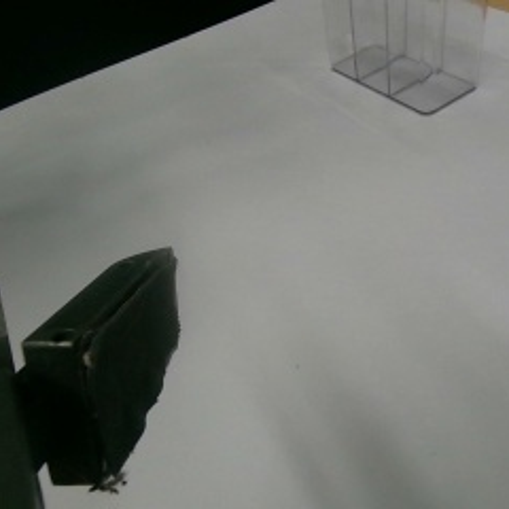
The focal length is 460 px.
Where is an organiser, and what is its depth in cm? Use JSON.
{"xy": [406, 49], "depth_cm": 33.7}
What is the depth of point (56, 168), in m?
0.389
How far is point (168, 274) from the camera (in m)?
0.089
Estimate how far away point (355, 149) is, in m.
0.338
